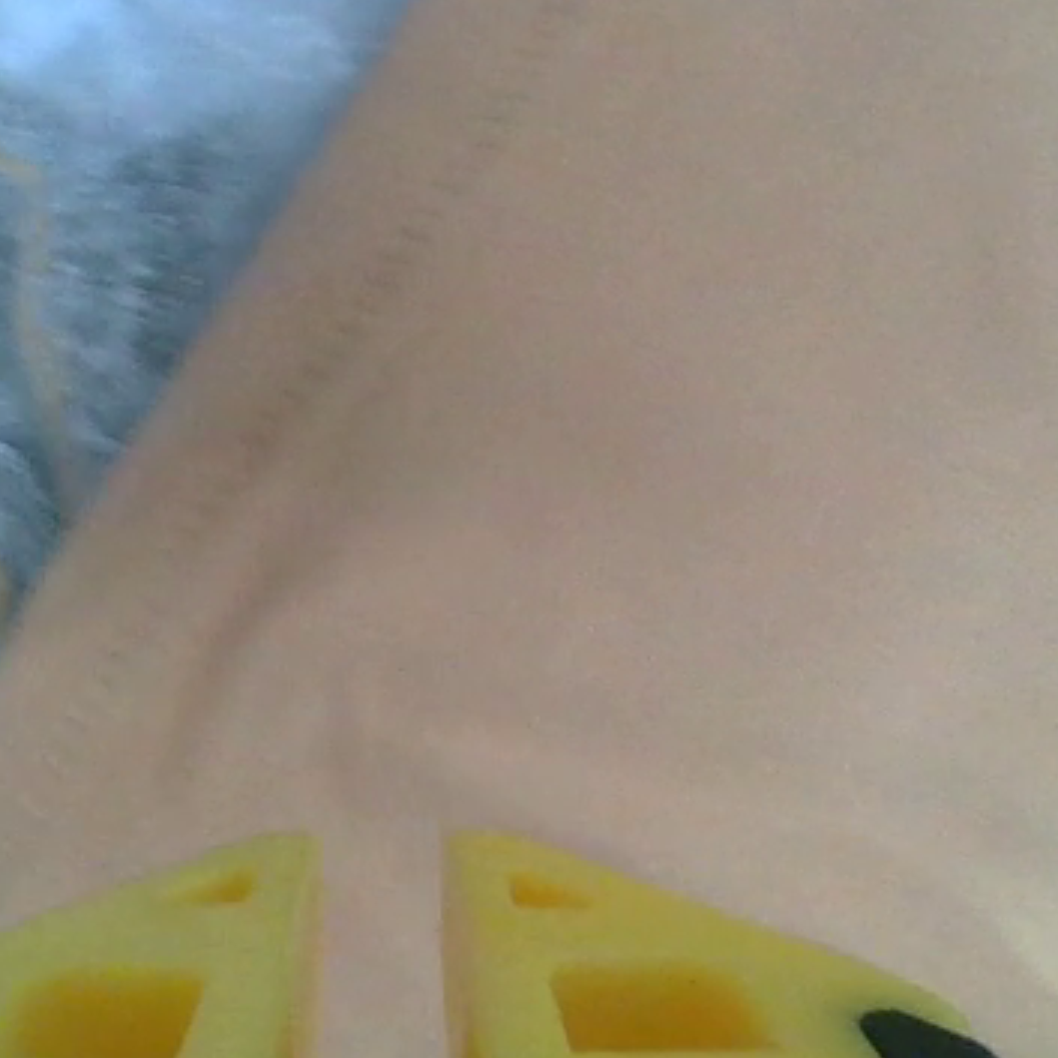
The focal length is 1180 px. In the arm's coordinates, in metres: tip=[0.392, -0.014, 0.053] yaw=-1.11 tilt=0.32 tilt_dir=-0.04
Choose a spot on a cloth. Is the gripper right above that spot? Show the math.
Cloth: pixel (723, 460)
Going straight down, the gripper lands at: (326, 724)
Gap right in the image ≈ 0.044 m
Gap up in the image ≈ 0.027 m
Image right, in the arm's axes = (cos(yaw), sin(yaw)) = (cos(-1.11), sin(-1.11)) = (0.445, -0.896)
Image up, in the arm's axes = (-sin(yaw), cos(yaw)) = (0.896, 0.445)
Move = gap right × image right + gap up × image up = 0.044 × (0.445, -0.896) + 0.027 × (0.896, 0.445) = (0.044, -0.027) m
New position = tip + move = (0.392, -0.014) + (0.044, -0.027) = (0.436, -0.041) m
Length of the move = √(0.044² + (-0.027)²) = 0.052 m
Lined up (within 0.02 m)? 0.052 ≥ 0.02, so no
